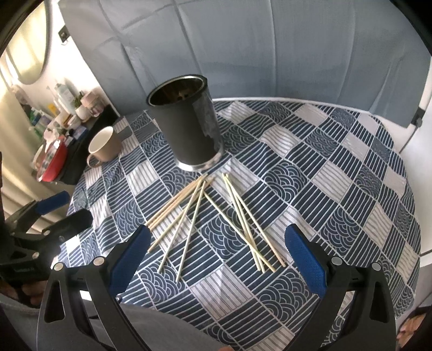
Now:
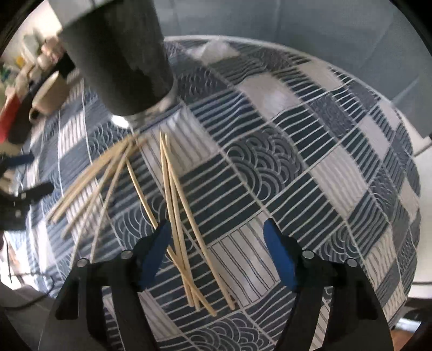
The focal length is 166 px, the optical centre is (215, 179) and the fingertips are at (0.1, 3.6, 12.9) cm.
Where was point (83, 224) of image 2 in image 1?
[172, 237]
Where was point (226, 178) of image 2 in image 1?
[266, 193]
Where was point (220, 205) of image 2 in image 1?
[266, 207]
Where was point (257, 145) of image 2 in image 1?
[279, 173]
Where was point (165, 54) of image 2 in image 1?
[216, 123]
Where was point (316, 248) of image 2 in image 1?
[324, 223]
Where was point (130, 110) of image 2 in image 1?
[199, 161]
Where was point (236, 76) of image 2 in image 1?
[258, 131]
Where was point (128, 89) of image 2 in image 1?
[202, 149]
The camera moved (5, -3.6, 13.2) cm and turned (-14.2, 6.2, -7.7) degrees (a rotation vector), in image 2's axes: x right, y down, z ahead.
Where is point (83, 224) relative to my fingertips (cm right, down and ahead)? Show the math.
Match in image 1: (172, 237)
Lens distortion: too large to triangulate
Estimated depth ≈ 15.4 cm
Right of the camera ≈ -16.7 cm
Down from the camera ≈ 5.7 cm
Offset = (right, down, depth) − fingertips = (-16.7, 5.7, 15.4) − (0.1, 3.6, 12.9) = (-16.8, 2.1, 2.5) cm
Between the fingers? no
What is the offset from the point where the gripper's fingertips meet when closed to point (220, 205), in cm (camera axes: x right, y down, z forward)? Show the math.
Match in image 1: (266, 207)
Lens distortion: too large to triangulate
Estimated depth ≈ 15.9 cm
Right of the camera = (x − centre x) × depth ÷ focal length = (220 − 215) × 15.9 ÷ 166 = 0.5 cm
Down from the camera = (y − centre y) × depth ÷ focal length = (205 − 179) × 15.9 ÷ 166 = 2.5 cm
Offset = (right, down, depth) − fingertips = (0.5, 2.5, 15.9) − (0.1, 3.6, 12.9) = (0.4, -1.1, 3.0) cm
Between the fingers? no
